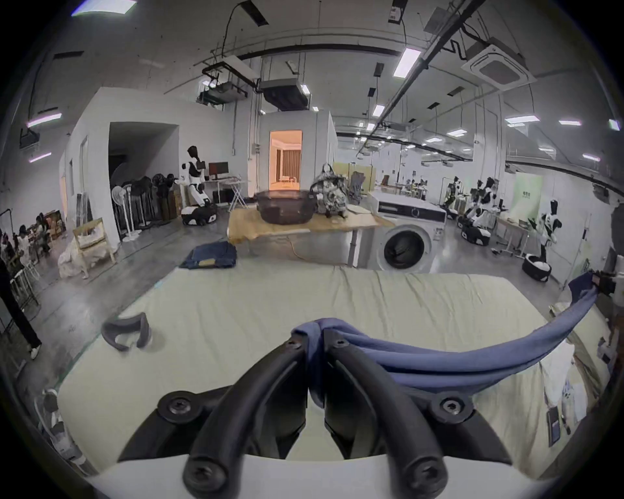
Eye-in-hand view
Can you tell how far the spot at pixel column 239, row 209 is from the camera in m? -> 1.22
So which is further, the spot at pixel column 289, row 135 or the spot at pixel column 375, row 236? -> spot at pixel column 289, row 135
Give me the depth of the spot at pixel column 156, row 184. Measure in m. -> 3.17
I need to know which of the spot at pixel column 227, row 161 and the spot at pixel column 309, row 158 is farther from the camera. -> spot at pixel column 309, row 158
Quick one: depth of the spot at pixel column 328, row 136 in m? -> 5.43
